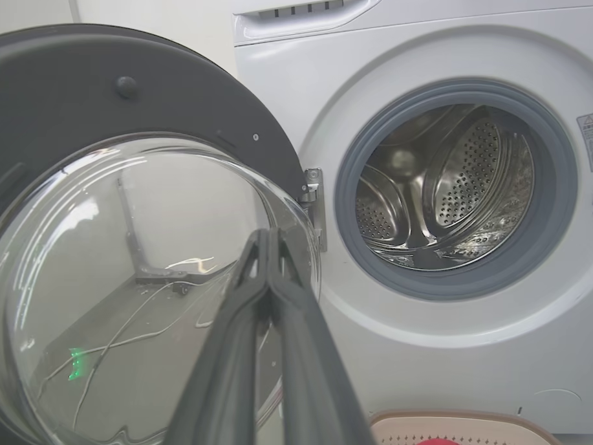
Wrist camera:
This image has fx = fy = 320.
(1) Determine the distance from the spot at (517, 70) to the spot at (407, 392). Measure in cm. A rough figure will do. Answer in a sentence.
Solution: The real-world distance between the spot at (517, 70) and the spot at (407, 392) is approximately 55 cm.
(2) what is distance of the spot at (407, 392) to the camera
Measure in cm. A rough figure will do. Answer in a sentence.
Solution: From the viewpoint of this photo, the spot at (407, 392) is 60 cm away.
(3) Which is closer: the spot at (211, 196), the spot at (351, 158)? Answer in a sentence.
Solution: Comparing the spot at (211, 196) and the spot at (351, 158), the smaller distance from the camera belongs to the spot at (211, 196).
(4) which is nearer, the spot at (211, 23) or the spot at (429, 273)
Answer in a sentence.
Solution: Measured from the camera, the closer of the spot at (211, 23) and the spot at (429, 273) is the spot at (211, 23).
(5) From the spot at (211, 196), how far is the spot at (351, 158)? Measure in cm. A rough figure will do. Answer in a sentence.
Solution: The distance separating the spot at (211, 196) and the spot at (351, 158) is roughly 27 cm.
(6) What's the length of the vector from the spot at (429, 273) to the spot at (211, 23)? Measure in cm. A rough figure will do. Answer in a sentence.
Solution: Measured in 3D, the distance from the spot at (429, 273) to the spot at (211, 23) is 52 cm.
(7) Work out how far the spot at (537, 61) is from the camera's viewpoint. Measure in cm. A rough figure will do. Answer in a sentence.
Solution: The camera sees the spot at (537, 61) at a depth of 40 cm.
